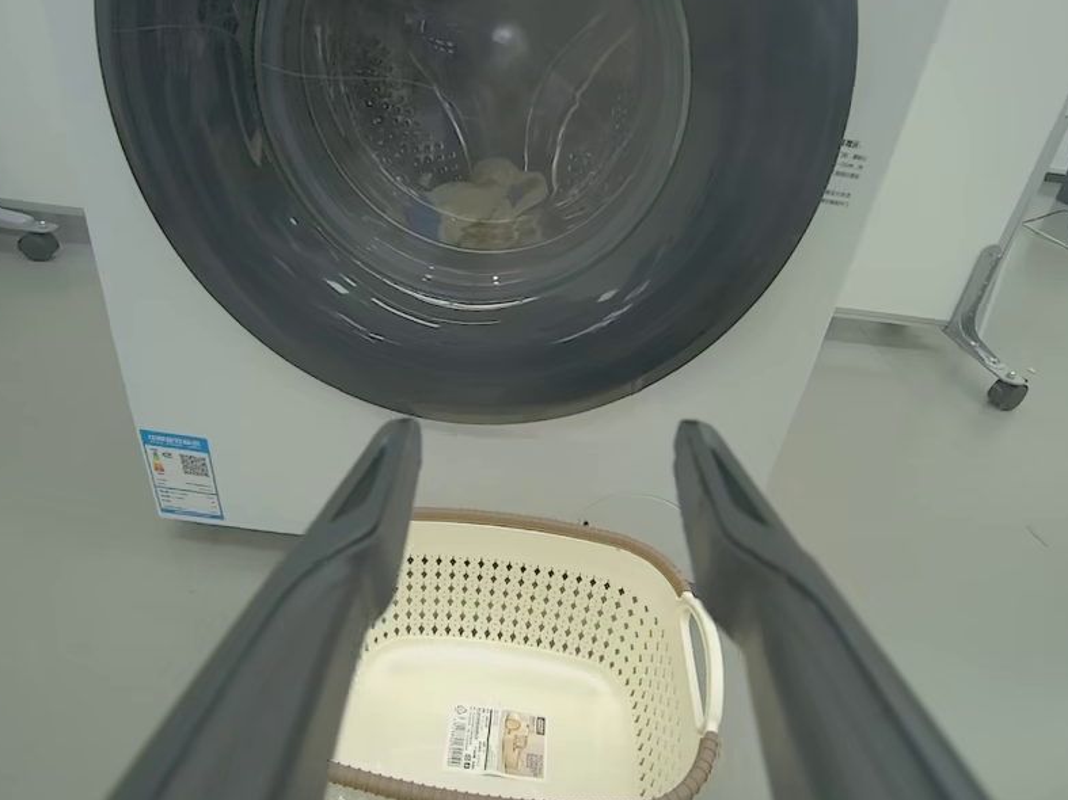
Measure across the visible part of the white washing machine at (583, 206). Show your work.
Actual size ~ 57.5 cm
Opposite edges: (86, 206), (867, 206)
Apparent size = 867 - 86 = 781 px
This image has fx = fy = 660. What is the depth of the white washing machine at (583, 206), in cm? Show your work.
Distance = focal length * actual size / apparent size = 660 * 57.5 / 781 = 48.6 cm
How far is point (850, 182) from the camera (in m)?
0.449
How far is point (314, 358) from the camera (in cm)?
50.3
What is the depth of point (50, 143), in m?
1.159
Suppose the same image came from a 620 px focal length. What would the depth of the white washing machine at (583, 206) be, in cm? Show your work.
Distance = focal length * actual size / apparent size = 620 * 57.5 / 781 = 45.6 cm
